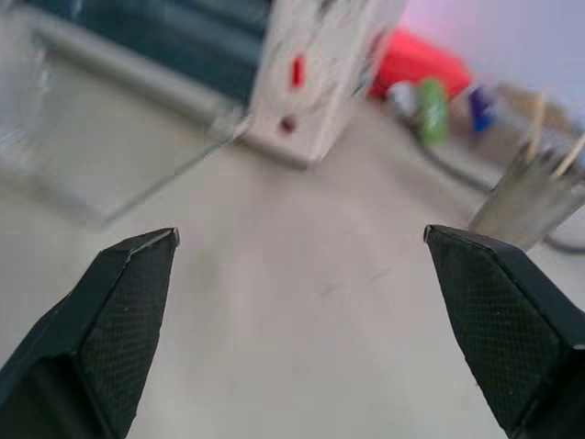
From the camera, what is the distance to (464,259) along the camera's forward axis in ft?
0.28

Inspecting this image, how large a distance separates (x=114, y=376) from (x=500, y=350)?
74 mm

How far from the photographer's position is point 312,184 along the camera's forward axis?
323 millimetres

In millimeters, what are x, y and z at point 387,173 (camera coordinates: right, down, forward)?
(97, -48, 374)

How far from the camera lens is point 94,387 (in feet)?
0.20

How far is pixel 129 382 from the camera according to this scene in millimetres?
71

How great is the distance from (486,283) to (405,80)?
47.4cm

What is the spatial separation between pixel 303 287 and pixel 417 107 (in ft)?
1.11

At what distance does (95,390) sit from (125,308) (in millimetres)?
15

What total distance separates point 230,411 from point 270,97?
222 mm

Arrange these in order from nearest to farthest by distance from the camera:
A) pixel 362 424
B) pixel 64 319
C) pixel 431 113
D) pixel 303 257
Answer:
pixel 64 319 → pixel 362 424 → pixel 303 257 → pixel 431 113

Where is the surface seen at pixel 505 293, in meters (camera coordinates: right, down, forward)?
(0.041, 0.014, 0.070)

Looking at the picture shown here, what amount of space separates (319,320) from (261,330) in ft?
0.11

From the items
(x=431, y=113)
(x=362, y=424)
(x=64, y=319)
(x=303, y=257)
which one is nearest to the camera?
(x=64, y=319)

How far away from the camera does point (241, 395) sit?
163 millimetres

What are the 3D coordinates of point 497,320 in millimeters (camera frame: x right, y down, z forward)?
(41, 20, 72)

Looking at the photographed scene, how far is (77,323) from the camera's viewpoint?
0.193ft

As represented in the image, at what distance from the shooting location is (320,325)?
0.20 m

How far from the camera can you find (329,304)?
0.710ft

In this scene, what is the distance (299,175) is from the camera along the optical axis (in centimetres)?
32.7

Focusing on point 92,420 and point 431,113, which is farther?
point 431,113

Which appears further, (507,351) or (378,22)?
(378,22)

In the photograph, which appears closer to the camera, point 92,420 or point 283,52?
point 92,420
